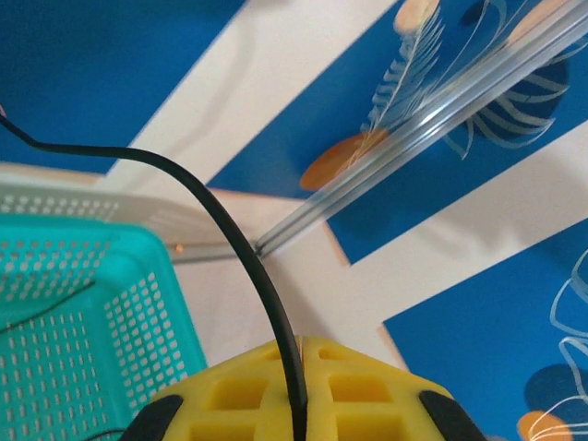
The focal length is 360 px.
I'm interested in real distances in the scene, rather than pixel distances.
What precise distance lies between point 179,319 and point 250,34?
0.872 ft

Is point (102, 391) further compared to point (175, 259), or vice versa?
point (175, 259)

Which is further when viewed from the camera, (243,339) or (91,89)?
(243,339)

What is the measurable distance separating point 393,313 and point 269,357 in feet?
1.893

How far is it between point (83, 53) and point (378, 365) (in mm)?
265

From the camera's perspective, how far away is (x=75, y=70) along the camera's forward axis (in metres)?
0.245

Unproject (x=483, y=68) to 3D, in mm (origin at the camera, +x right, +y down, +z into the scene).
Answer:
(270, -217, 513)

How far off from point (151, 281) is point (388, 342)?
419mm

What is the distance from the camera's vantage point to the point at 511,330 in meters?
0.522

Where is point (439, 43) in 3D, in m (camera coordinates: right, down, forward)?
(0.169, -0.205, 0.418)

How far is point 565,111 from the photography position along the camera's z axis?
49.2 cm

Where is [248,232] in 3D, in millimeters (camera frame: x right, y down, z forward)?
(-84, 23, 680)

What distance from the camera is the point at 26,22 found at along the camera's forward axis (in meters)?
0.206

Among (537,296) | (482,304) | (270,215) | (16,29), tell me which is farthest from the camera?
(270,215)

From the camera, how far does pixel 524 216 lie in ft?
1.695

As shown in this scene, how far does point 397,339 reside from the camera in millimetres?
610

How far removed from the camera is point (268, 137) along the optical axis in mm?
428

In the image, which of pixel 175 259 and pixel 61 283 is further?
pixel 175 259

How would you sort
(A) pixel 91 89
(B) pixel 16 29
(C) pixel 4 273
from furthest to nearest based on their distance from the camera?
(C) pixel 4 273
(A) pixel 91 89
(B) pixel 16 29

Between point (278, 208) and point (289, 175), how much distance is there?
110mm

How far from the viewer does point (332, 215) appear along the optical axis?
67.9 centimetres

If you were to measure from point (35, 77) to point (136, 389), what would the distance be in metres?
0.292

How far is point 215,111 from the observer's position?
1.131ft
